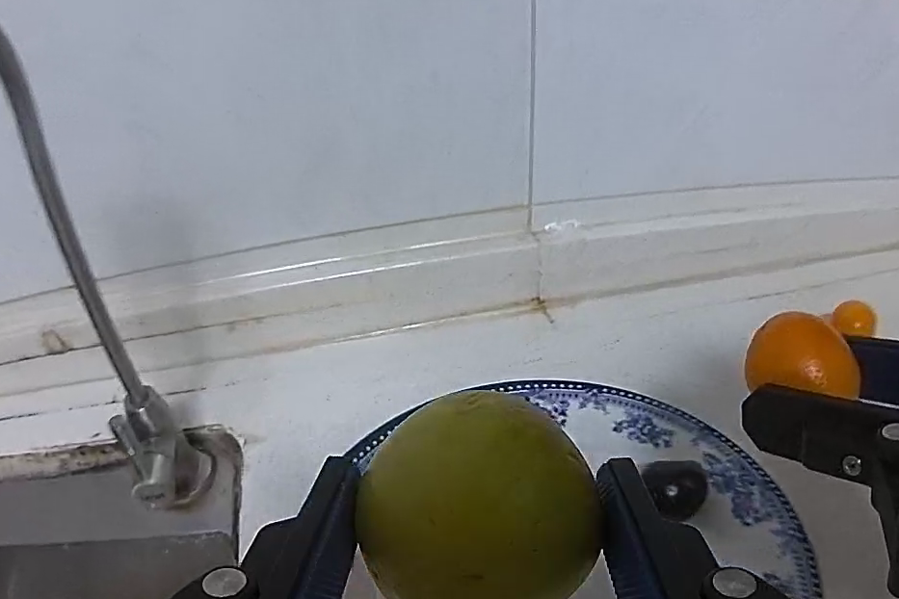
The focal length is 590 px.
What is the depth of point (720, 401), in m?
0.300
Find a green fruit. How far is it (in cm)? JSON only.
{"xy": [478, 514], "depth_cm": 9.1}
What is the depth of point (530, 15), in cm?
27.2
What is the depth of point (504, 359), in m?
0.332
